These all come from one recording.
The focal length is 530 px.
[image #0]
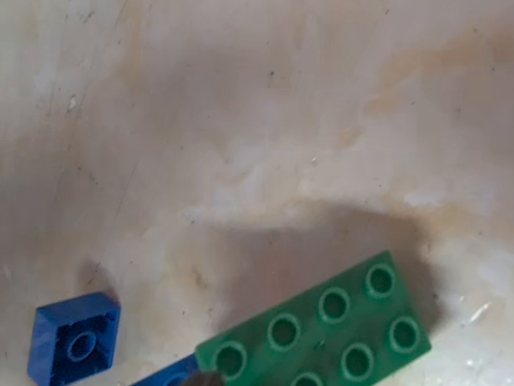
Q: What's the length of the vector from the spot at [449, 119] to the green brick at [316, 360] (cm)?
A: 8.1 cm.
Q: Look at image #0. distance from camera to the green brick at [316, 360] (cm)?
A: 16.3 cm.
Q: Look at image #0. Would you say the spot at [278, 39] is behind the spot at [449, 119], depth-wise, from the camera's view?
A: Yes.
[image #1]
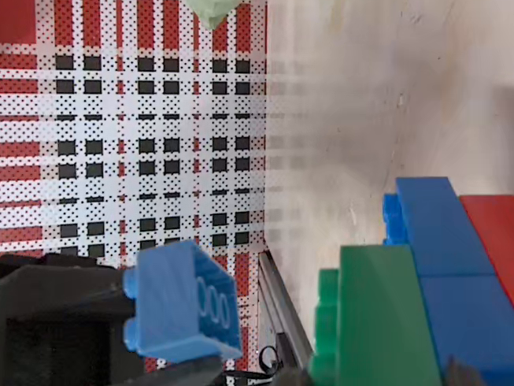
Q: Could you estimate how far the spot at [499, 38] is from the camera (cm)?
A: 18.2 cm.
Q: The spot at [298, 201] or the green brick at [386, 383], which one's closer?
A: The green brick at [386, 383].
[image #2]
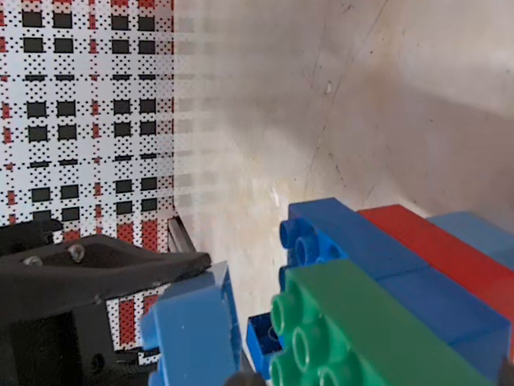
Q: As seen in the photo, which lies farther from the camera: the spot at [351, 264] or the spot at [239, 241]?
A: The spot at [239, 241].
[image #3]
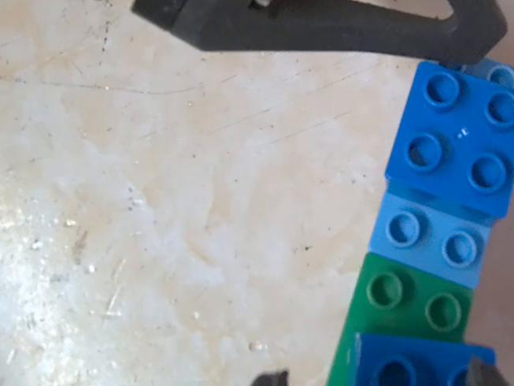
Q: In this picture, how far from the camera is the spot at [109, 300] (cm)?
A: 24.2 cm.
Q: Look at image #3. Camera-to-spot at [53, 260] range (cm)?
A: 24.9 cm.
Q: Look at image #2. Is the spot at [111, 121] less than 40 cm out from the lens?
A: No.
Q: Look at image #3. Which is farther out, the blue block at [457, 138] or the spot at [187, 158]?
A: The spot at [187, 158].
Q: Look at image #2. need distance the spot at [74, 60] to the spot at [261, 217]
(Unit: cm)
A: 46.1 cm.
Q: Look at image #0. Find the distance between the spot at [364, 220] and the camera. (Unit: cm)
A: 19.3 cm.
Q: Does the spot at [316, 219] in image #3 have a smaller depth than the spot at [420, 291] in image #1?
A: No.
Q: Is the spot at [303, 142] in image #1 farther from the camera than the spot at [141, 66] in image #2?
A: No.
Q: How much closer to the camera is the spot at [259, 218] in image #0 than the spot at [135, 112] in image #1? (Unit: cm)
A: 58.1 cm.
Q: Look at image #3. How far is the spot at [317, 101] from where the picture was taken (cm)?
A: 23.9 cm.
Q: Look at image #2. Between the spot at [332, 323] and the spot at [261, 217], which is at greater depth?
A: The spot at [261, 217].
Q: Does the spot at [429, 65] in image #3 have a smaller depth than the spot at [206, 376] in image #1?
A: Yes.
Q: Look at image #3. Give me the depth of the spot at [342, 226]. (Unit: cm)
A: 22.7 cm.
